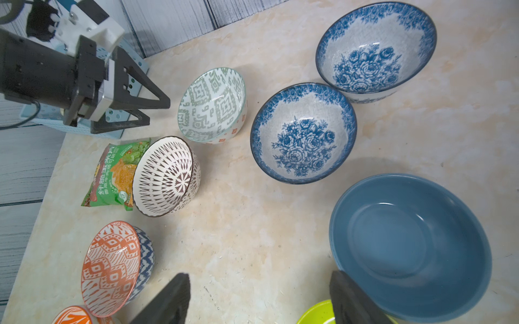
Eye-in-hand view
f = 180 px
The axial distance from the jaws to the blue-white floral bowl near (377,45) is 233 millimetres.
The in-plane displacement between the gripper axis and the blue-white floral bowl near (377,45) amounts to 162 millimetres to the right and 118 millimetres up.
In the pointing direction, the distance still to close between the jaws and the white lattice bowl near (166,178) is 188 millimetres.
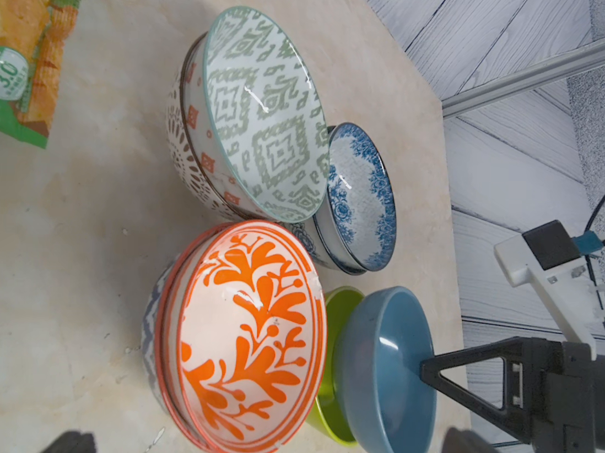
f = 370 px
The axial distance from the jaws to the blue-white floral bowl near (360,183) is 259 millimetres.
In the pointing direction, the distance still to close between the jaws and the plain blue bowl near (400,345) is 164 millimetres.
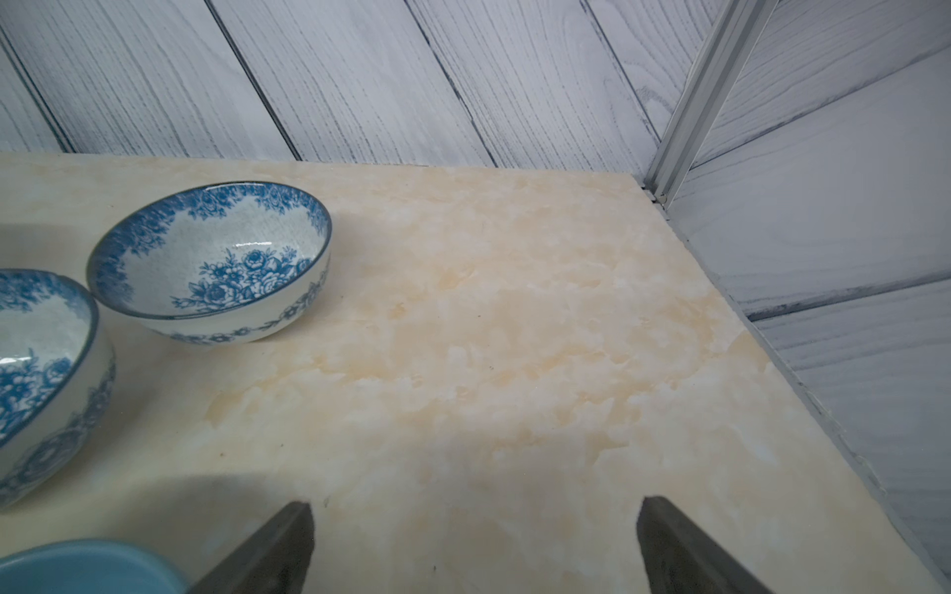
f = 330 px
The axial distance from the jaws to the white lattice bowl near (213,265) is 154 millimetres.
